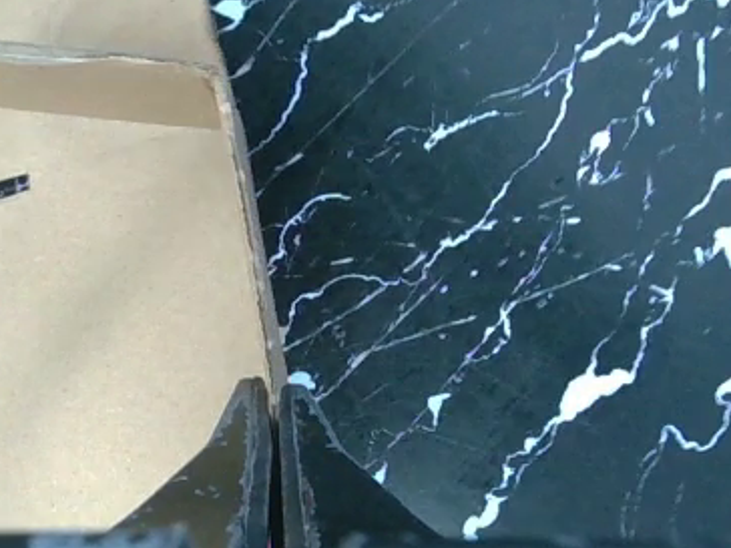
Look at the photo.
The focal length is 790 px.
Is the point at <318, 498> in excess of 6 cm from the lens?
yes
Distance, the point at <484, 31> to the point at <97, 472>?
19.0 cm
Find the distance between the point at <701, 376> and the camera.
28.2 cm
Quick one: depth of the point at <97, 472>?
23.0 cm
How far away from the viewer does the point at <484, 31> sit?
26.9 cm
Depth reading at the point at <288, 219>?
25.7 cm
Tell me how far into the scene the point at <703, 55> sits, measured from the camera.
28.2 cm
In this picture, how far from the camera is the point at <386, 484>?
26.3 cm
